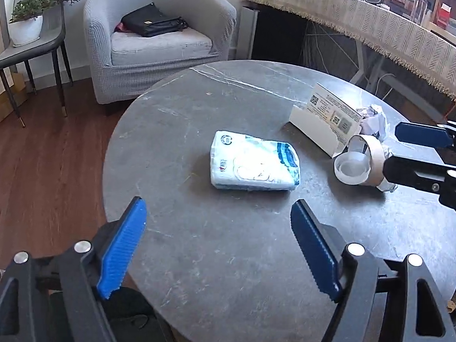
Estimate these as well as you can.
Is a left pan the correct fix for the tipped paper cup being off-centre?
no

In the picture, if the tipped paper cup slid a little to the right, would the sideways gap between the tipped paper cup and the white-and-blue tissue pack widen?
yes

